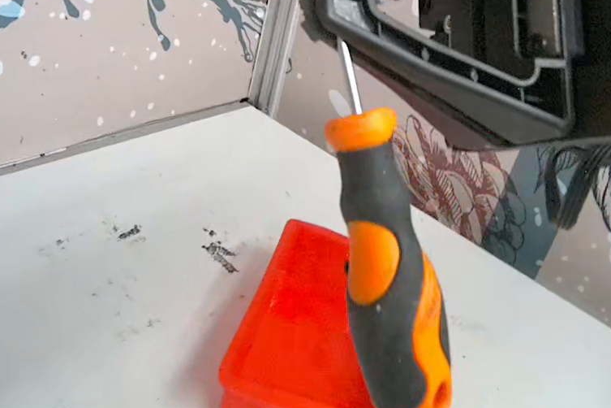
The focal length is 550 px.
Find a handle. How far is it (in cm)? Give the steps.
Location: (392, 282)
Edge pixels: (348, 277), (431, 265)
Apparent size = sqrt((431 - 348)**2 + (277 - 265)**2) = 84 px
Physical size ~ 2.1 cm
Depth = focal length * physical size / apparent size = 550 * 2.1 / 84 = 13.8 cm
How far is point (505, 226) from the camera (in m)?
0.77
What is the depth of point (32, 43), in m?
0.59
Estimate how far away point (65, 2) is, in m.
0.60
